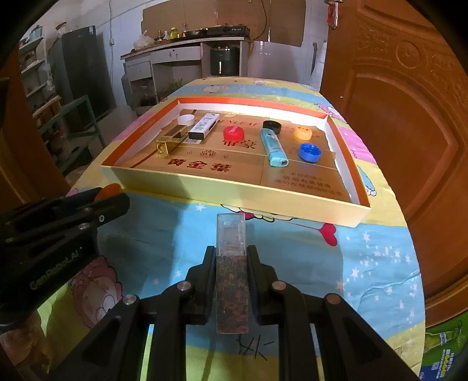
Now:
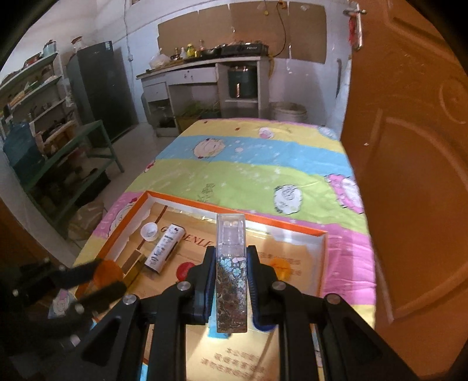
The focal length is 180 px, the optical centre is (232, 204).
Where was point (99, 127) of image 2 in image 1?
[84, 103]
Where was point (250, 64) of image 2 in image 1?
[232, 45]
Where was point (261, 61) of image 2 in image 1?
[244, 41]
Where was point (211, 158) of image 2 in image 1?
[220, 92]
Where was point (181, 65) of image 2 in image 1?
[167, 44]
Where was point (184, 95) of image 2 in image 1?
[166, 74]
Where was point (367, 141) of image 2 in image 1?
[342, 95]
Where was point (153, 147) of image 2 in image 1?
hidden
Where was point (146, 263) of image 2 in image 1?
[190, 131]
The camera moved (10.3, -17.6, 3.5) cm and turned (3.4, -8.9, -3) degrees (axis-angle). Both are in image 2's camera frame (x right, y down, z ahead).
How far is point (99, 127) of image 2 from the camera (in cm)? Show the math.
Same point in image 1: (84, 103)
Lens distortion: too large to triangulate
Estimated depth ≈ 102.8 cm
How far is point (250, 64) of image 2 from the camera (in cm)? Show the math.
Same point in image 1: (232, 45)
Lens distortion: too large to triangulate
Estimated depth ≈ 112.9 cm
